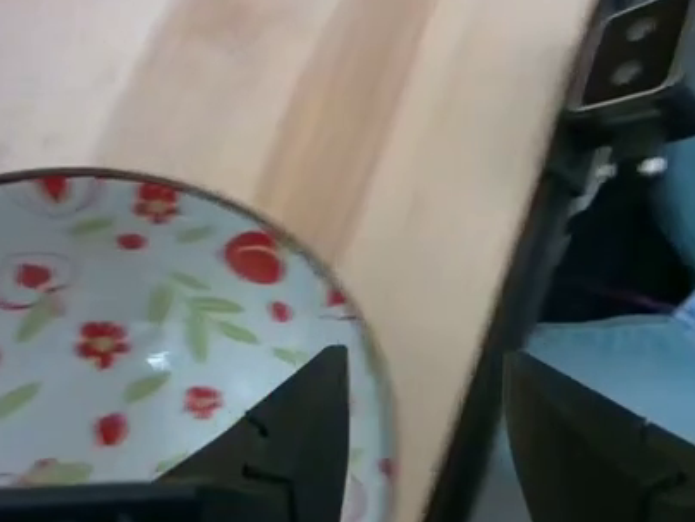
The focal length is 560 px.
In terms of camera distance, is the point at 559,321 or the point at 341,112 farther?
the point at 559,321

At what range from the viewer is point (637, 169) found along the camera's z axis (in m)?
0.194

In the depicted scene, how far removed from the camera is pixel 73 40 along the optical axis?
163mm

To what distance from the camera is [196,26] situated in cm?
17.5

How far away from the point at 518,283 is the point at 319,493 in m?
0.149

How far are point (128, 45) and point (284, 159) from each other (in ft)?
0.180

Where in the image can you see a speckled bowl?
[54, 331]

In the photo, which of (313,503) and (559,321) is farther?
(559,321)

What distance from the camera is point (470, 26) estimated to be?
207mm

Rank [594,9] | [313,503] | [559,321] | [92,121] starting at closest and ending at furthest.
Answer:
[313,503], [92,121], [594,9], [559,321]

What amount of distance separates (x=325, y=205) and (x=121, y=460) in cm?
9.6

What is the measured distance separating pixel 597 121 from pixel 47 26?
6.99 inches

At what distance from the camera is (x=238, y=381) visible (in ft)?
0.522

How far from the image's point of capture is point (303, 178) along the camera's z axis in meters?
0.182

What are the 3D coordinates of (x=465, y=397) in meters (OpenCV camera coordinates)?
(0.042, 0.049, 0.196)

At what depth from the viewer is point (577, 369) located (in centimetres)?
47.1

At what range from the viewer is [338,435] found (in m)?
0.086

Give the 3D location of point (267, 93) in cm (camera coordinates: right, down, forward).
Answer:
(-2.5, -5.3, 18.0)
